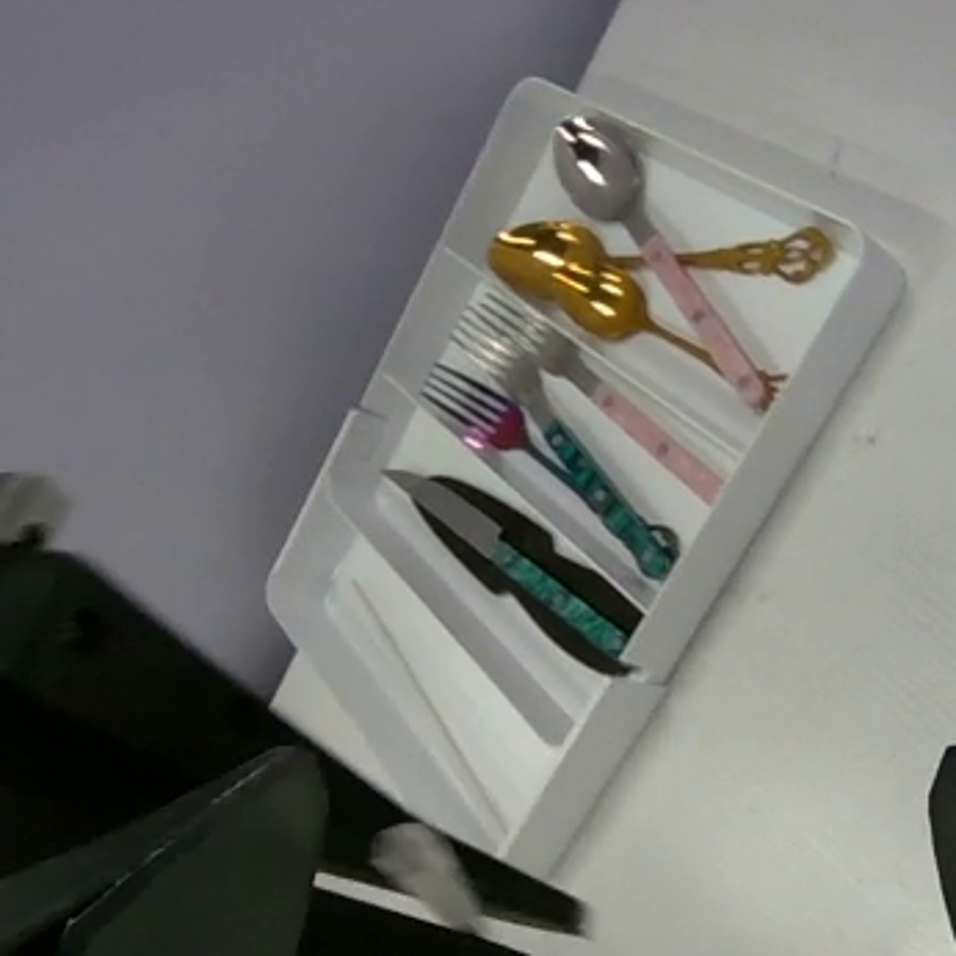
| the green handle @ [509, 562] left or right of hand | Left. |
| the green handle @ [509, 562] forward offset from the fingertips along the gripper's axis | 31.6 centimetres. |
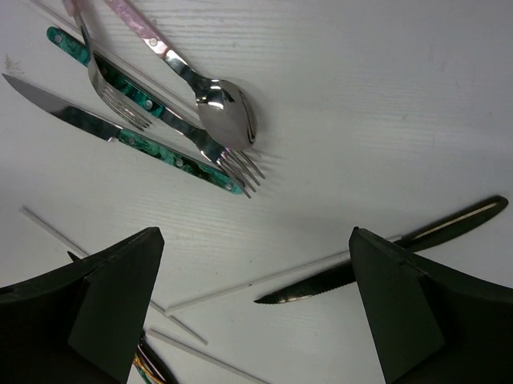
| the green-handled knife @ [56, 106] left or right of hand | Left. |
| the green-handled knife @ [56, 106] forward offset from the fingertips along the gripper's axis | 15.3 centimetres. |
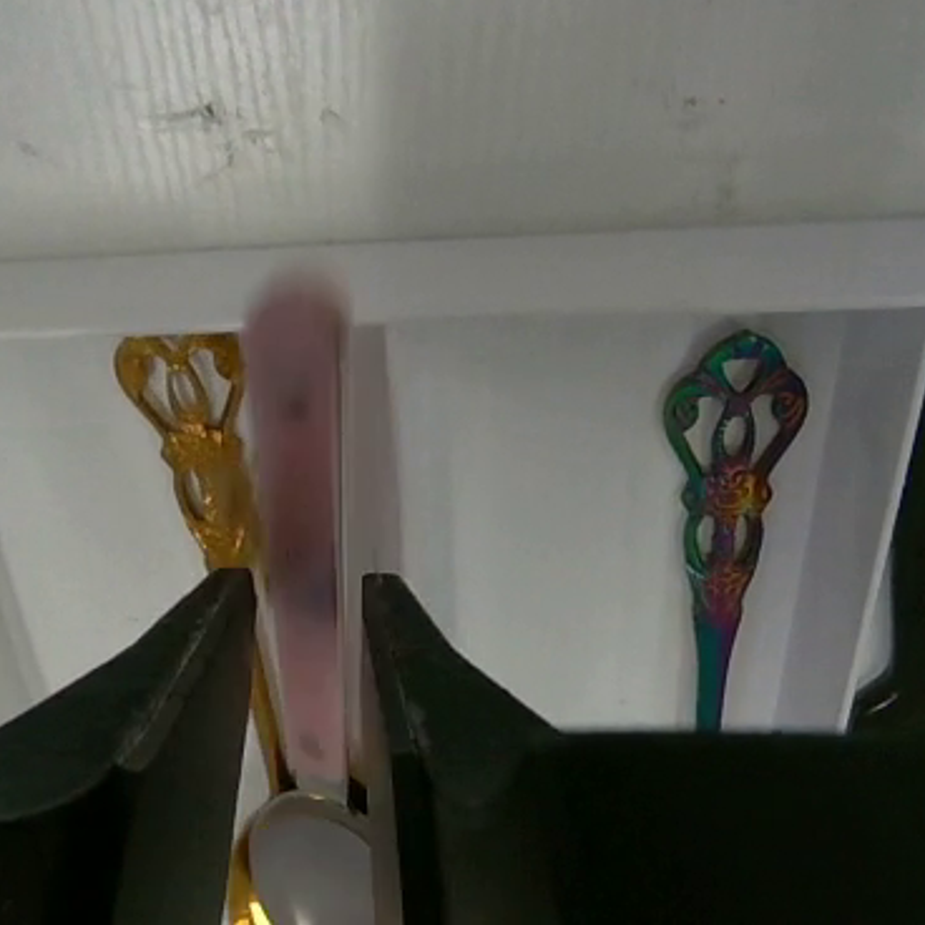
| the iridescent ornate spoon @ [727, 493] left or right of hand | Right. |
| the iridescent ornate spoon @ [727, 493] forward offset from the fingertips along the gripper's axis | 3.9 centimetres. |
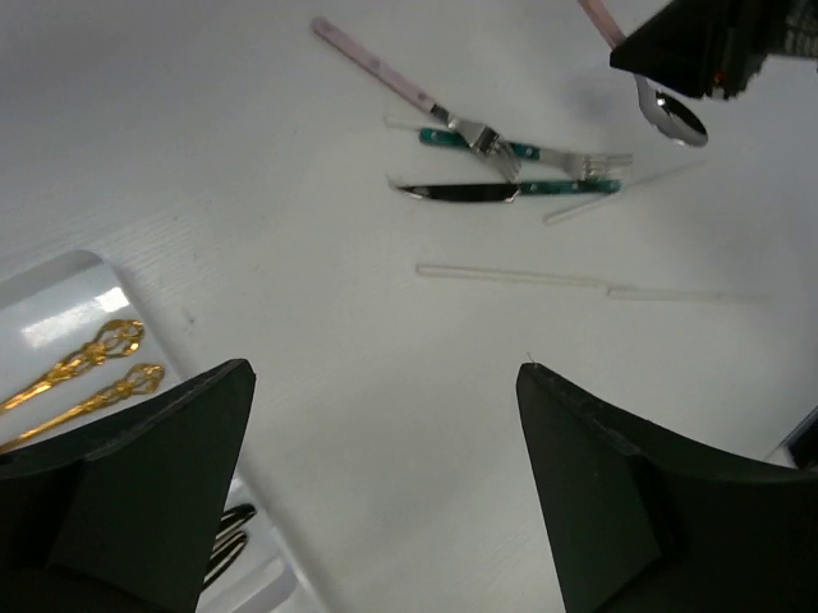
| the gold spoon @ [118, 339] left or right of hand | Left. |
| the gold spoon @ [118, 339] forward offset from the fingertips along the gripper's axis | 11.5 centimetres. |
